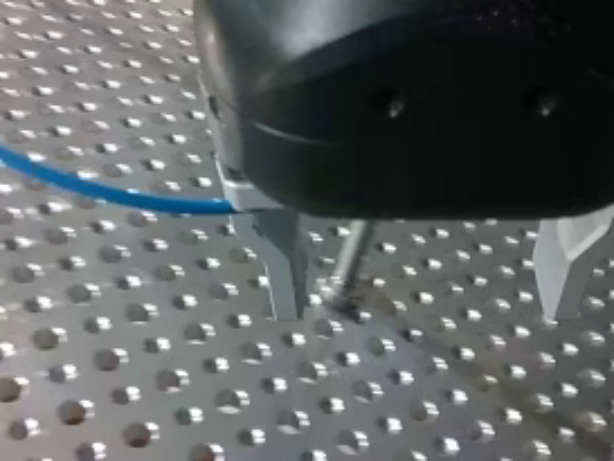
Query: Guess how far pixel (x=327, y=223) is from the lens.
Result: about 27.9 cm
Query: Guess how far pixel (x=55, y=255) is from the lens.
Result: about 24.3 cm
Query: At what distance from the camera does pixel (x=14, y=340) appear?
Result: about 21.8 cm
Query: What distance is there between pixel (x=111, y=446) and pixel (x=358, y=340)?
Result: about 8.8 cm
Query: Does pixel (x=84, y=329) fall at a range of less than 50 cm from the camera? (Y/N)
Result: Y
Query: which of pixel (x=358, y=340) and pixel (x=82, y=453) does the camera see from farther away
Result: pixel (x=358, y=340)
